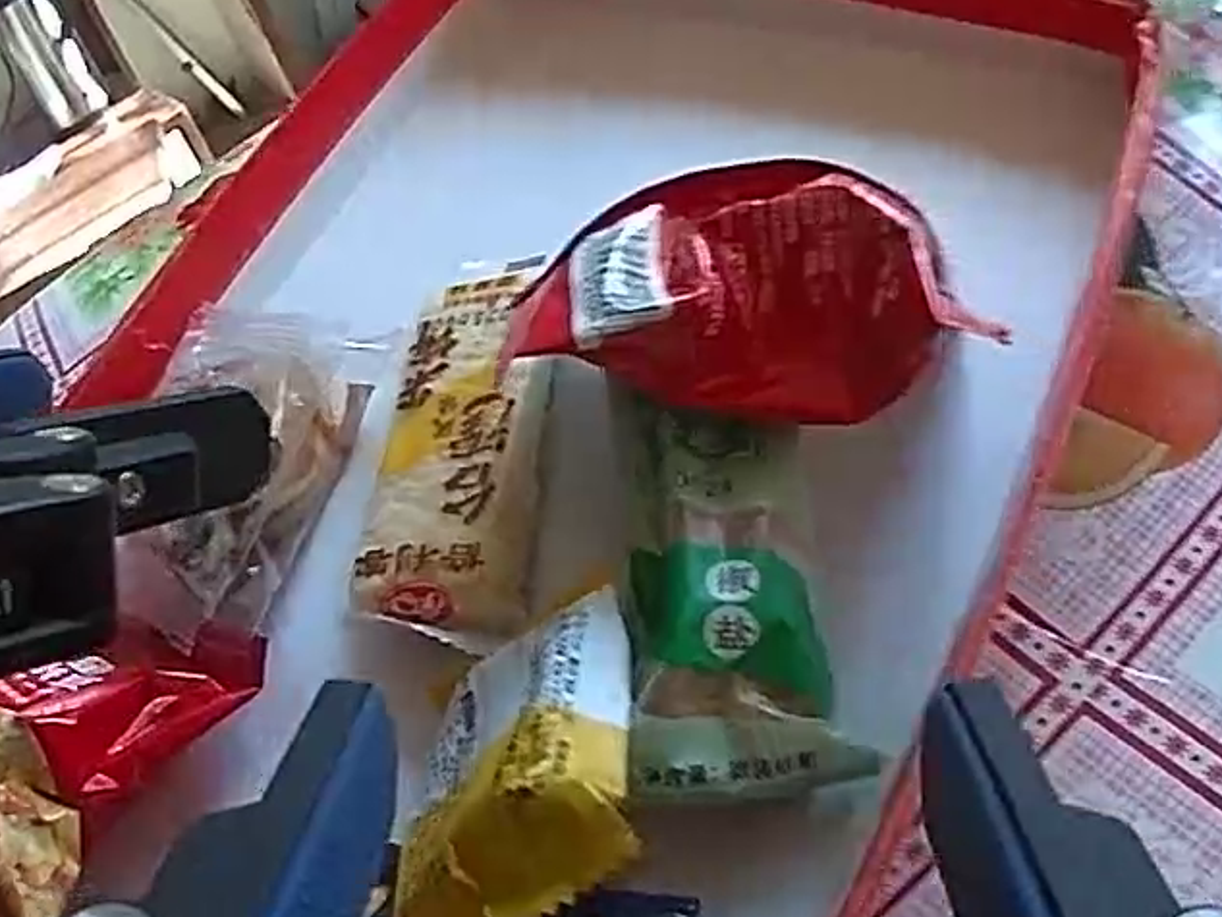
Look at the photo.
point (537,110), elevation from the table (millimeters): 34
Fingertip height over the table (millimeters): 77
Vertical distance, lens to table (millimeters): 193
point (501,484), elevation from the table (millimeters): 34
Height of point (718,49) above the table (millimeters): 36
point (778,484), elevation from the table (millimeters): 38
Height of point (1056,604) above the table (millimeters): 0
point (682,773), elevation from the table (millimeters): 30
